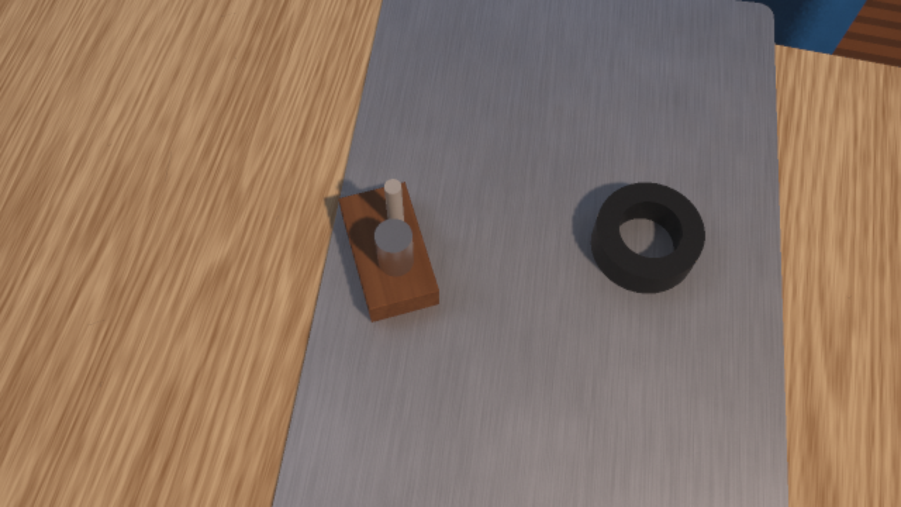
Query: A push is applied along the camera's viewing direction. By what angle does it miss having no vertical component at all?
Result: about 65°
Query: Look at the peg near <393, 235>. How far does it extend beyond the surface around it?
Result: about 2.7 cm
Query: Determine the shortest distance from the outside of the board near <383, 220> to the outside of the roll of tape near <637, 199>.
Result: about 8.4 cm
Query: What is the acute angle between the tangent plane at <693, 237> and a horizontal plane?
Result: about 0°
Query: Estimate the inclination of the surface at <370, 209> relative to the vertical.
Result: about 90°
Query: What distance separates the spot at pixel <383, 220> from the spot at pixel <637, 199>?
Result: about 13.0 cm
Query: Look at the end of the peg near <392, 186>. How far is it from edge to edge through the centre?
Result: about 0.8 cm
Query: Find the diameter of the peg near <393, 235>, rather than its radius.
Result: about 1.8 cm
